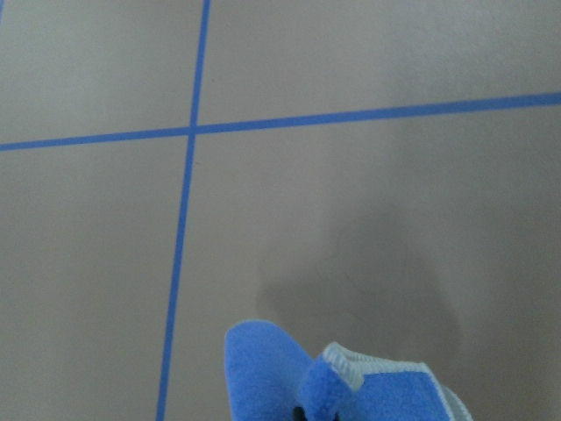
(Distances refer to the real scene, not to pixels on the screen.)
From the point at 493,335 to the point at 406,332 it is 2.5 inches.
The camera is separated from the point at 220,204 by 16.6 inches.
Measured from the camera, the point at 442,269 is 13.0 inches away.
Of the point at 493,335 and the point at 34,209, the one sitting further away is the point at 34,209.
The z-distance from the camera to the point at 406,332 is 13.1 inches.
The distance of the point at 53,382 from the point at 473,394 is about 17.4 inches.
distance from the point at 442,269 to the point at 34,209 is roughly 19.5 inches
